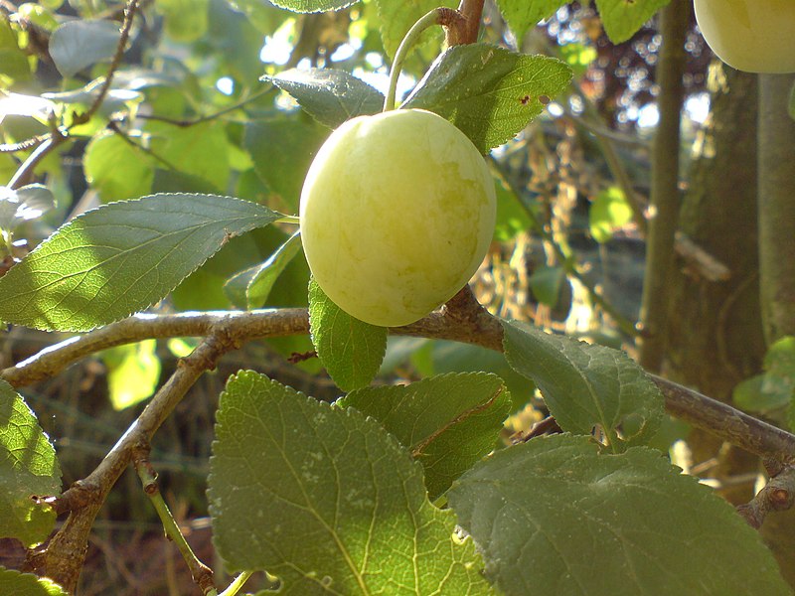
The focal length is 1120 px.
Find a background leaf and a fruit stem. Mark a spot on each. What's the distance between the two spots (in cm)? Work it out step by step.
Background leaf: pixel (439, 420), depth ≈ 21.6 cm
Fruit stem: pixel (405, 49), depth ≈ 21.0 cm
Difference in the image plane ≈ 7.1 cm
Depth difference = 21.6 - 21.0 = 0.6 cm
Total distance = √(difference in the image plane² + depth difference²) = √(7.1² + 0.6²) = 7.1 cm
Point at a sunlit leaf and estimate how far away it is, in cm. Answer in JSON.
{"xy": [489, 89], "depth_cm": 21.4}
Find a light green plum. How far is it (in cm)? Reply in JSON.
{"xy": [396, 215], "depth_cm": 19.4}
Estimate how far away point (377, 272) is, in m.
0.20
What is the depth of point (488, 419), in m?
0.22
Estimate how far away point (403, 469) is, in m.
0.18
